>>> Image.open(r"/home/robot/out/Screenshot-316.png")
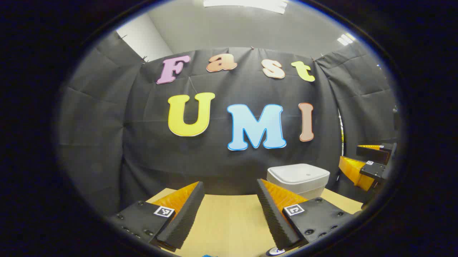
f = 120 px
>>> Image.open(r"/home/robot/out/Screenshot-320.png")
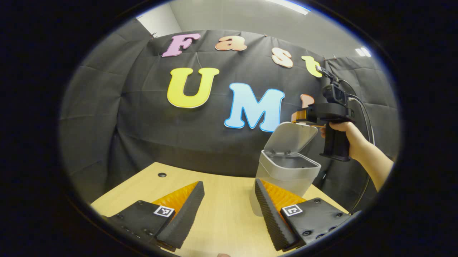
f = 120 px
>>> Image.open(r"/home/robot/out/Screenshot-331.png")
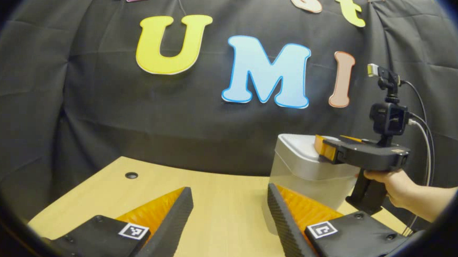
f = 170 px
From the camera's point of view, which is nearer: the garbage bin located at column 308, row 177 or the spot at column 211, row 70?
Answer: That would be the garbage bin located at column 308, row 177.
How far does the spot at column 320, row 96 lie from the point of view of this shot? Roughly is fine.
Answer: Estimated at 66 centimeters.
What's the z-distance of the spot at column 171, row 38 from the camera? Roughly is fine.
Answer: The depth is 59 centimeters.
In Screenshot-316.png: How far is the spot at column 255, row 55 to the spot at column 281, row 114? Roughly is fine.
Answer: Straight line: 60 centimeters.
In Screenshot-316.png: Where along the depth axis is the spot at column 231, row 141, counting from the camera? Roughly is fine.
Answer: It's roughly 71 centimeters from the lens.
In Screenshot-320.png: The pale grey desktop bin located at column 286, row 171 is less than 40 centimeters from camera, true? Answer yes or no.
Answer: Yes
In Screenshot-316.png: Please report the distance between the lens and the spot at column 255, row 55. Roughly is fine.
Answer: 72 centimeters from the camera.
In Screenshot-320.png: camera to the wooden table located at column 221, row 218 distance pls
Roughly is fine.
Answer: Around 33 centimeters.
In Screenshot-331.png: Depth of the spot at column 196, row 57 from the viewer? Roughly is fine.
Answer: About 62 centimeters.
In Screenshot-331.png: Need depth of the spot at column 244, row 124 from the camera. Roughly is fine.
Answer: Estimated at 72 centimeters.
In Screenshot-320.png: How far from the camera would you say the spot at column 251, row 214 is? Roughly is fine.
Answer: It's roughly 36 centimeters from the lens.
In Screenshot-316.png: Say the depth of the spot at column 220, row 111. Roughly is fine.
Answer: The camera is 72 centimeters from the spot at column 220, row 111.
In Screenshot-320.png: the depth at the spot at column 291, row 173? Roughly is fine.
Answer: Roughly 29 centimeters.
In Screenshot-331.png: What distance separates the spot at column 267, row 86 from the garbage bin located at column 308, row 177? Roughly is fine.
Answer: About 48 centimeters, straight-line.
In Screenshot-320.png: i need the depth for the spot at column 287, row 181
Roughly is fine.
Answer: I'd say 29 centimeters.
